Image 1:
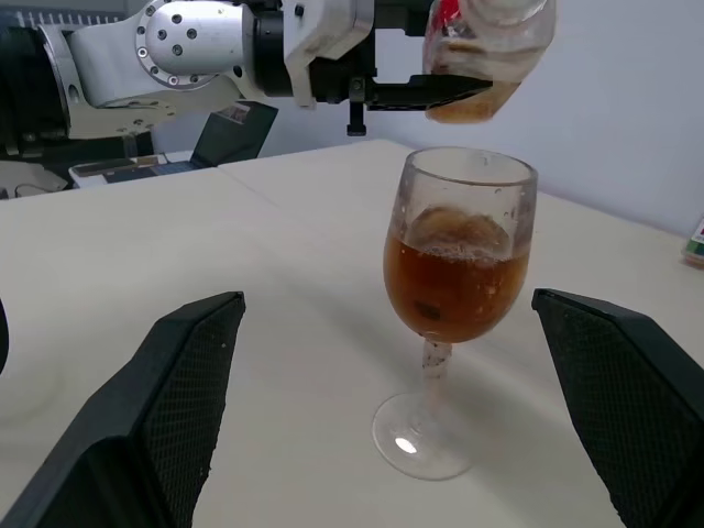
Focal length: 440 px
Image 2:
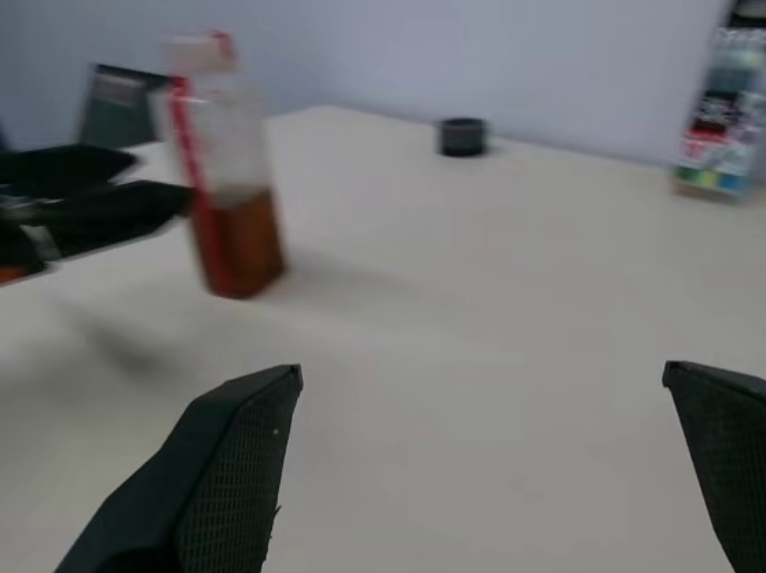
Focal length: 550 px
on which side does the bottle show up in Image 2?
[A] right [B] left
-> B
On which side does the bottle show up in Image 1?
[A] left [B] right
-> B
